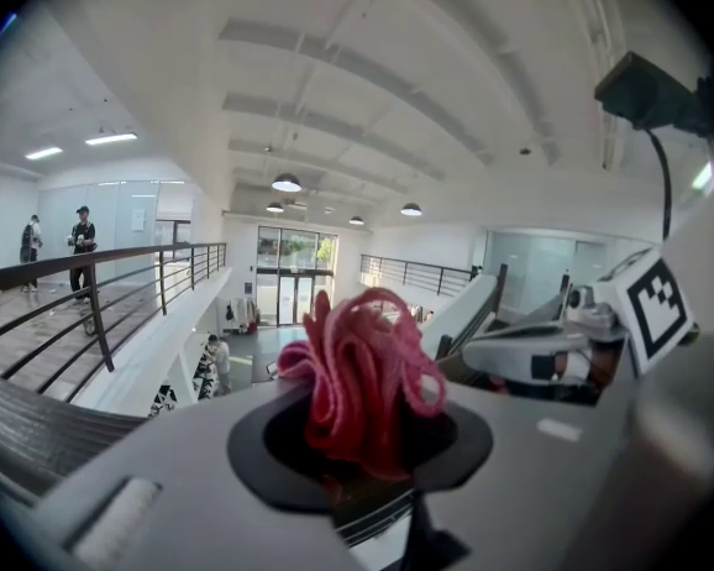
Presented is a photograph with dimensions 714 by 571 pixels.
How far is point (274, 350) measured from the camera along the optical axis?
586.2 centimetres

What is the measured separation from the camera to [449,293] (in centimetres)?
501.5

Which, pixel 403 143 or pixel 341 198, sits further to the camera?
pixel 341 198

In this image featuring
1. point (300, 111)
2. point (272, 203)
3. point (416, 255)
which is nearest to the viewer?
point (300, 111)

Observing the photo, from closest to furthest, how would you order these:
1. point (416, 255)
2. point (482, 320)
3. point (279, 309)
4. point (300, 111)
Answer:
point (300, 111) → point (482, 320) → point (416, 255) → point (279, 309)

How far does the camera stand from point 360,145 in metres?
3.373

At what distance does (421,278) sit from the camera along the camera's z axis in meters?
5.800

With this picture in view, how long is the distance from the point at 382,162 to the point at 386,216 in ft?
8.308

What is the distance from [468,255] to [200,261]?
663.5 cm

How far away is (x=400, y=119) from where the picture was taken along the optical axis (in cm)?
271.5

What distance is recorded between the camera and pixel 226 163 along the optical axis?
3.626m

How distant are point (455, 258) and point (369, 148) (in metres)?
3.608

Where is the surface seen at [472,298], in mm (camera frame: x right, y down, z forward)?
(2183, 254, 3203)

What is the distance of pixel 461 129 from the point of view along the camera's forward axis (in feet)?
8.529

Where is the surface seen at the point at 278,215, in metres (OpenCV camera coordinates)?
(-2.961, -2.642, 6.427)

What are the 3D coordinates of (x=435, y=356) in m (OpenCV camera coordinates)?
(1.299, 1.180, 2.855)

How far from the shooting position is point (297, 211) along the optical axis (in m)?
6.730

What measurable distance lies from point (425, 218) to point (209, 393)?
7.074 meters

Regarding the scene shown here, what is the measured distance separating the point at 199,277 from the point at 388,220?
619.8 centimetres

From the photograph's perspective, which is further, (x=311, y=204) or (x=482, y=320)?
(x=311, y=204)

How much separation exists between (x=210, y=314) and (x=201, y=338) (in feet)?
9.704

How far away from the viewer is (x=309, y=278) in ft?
26.530

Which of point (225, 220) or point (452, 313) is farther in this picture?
point (225, 220)
